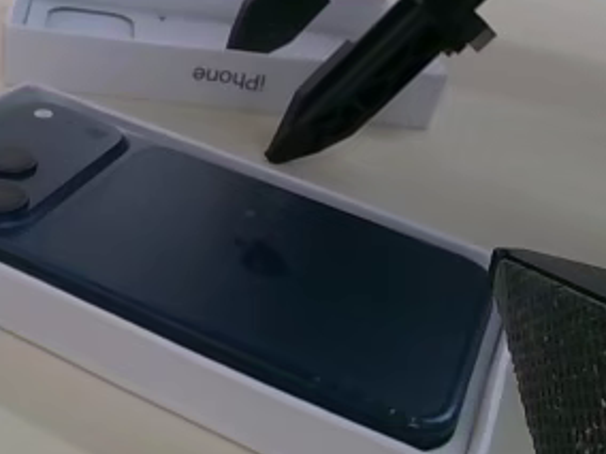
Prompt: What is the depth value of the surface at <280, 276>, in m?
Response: 0.220 m

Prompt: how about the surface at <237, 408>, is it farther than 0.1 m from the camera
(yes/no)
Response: yes

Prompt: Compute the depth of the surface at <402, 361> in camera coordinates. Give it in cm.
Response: 20.2 cm

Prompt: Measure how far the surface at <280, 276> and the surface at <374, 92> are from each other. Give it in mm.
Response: 108 mm

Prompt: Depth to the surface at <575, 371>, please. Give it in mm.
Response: 90 mm

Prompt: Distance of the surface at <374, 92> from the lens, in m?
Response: 0.304 m

